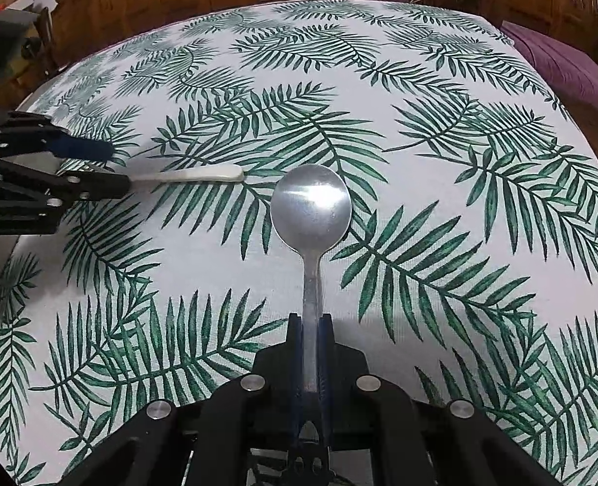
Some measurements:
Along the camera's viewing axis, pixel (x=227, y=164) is 7.9 in out.
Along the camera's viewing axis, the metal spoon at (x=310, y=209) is 6.4 in out.
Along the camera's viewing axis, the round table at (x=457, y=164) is 6.9 in out.
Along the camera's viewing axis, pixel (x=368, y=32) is 12.7 in out.
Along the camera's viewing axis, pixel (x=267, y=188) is 7.2 in out.
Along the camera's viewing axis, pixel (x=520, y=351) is 4.3 in out.
